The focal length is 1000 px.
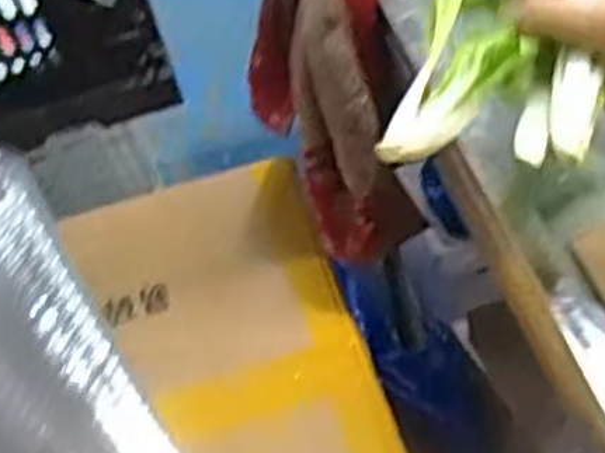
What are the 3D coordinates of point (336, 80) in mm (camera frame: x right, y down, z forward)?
(24, -98, 694)

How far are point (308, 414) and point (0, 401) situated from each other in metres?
0.276

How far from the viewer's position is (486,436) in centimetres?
100.7

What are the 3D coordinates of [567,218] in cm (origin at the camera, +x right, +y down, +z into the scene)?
(14.9, -0.5, 55.1)

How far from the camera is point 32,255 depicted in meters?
0.527

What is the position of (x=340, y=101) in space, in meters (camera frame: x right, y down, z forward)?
(0.027, -0.085, 0.704)

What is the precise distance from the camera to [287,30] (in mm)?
726

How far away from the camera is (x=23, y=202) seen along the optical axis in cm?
51.2

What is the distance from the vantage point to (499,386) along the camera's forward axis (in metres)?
1.011

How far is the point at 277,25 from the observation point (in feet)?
2.399

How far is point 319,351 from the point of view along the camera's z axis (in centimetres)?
80.3

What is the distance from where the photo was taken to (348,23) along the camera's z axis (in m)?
0.665

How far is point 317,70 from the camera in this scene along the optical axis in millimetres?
696

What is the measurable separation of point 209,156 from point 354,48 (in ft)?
4.270
